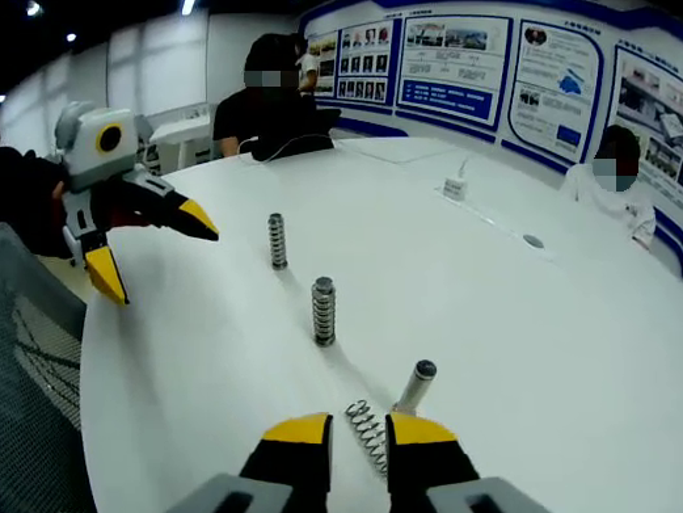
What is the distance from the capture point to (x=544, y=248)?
35.3cm

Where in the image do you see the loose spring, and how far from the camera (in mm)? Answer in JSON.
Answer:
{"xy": [365, 430], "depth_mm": 143}

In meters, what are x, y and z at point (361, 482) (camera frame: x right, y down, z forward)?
(0.009, 0.126, 0.117)

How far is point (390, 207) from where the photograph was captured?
0.416 m

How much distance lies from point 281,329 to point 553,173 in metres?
2.162

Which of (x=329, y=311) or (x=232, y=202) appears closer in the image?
(x=329, y=311)

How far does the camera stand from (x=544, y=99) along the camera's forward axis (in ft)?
4.390

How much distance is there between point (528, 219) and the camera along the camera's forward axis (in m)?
0.441

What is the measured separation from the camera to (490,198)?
0.504 m

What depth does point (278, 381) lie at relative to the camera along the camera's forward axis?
0.571ft

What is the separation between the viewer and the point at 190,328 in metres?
0.207

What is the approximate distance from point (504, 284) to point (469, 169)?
0.526 metres

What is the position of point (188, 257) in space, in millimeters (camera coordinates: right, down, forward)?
(-183, -2, 294)

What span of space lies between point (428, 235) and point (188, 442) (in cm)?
34.2

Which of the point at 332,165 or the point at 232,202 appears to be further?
the point at 332,165

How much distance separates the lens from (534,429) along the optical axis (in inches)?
5.22

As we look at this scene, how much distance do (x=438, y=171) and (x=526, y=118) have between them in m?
1.671

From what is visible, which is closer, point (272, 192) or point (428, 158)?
point (272, 192)
